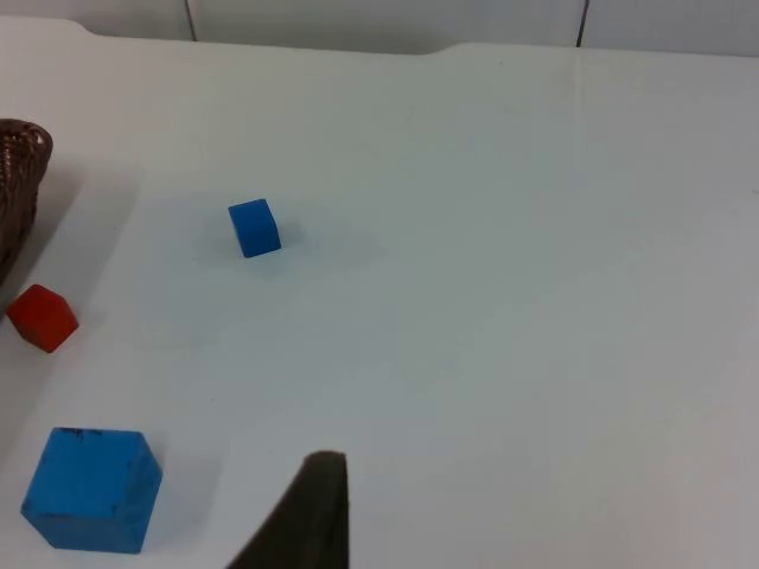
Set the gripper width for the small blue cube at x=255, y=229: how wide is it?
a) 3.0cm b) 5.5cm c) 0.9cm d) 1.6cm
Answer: a) 3.0cm
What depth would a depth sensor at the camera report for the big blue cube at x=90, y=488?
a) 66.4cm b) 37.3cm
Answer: b) 37.3cm
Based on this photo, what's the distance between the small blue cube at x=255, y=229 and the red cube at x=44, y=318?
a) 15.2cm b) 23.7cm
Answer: a) 15.2cm
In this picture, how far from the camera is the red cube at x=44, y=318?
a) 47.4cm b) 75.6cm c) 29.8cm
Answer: a) 47.4cm
